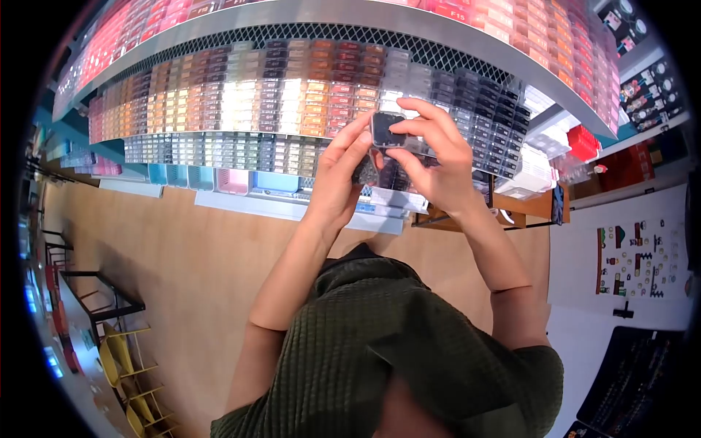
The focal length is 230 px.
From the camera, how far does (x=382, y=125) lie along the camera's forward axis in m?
0.252

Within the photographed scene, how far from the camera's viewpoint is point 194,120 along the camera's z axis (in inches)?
13.17

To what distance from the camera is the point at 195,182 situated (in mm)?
778

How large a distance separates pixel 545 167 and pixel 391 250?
104.7cm

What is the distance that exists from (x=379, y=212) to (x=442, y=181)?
0.983 meters

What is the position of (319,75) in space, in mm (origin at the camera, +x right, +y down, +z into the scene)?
(-72, -242, 323)

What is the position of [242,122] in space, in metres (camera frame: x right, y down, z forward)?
(-0.223, -0.178, 0.348)

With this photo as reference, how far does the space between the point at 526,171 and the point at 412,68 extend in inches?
16.05

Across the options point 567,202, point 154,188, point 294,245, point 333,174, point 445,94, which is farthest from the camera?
point 154,188

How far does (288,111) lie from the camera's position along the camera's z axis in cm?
34.8

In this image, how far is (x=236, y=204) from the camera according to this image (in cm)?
130.4

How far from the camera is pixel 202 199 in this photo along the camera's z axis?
1.204 m

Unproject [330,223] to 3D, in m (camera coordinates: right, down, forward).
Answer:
(-0.039, 0.007, 0.277)

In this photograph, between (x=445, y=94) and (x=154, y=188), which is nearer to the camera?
(x=445, y=94)

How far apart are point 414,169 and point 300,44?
30.0cm

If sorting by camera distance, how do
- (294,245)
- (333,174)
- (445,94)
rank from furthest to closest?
(445,94)
(294,245)
(333,174)

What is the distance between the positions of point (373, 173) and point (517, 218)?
0.936 meters

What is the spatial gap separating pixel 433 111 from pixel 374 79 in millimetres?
168

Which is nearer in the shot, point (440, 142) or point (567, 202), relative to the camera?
point (440, 142)

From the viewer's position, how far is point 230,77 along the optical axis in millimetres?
308

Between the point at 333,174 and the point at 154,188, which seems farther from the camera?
the point at 154,188

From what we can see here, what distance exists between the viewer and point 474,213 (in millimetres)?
259

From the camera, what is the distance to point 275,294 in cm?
28.8
